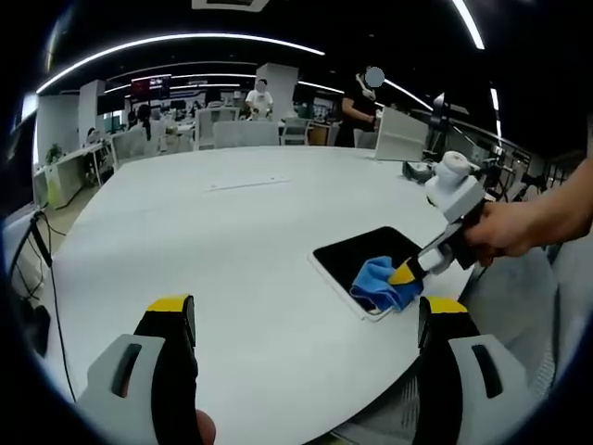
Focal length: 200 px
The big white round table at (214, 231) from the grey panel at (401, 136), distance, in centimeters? 140.4 cm.
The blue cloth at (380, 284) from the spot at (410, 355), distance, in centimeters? 11.8 cm.
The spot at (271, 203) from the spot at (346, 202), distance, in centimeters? 22.0 cm.
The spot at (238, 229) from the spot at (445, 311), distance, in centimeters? 39.0 cm.
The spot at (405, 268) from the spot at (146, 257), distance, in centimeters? 44.4 cm.
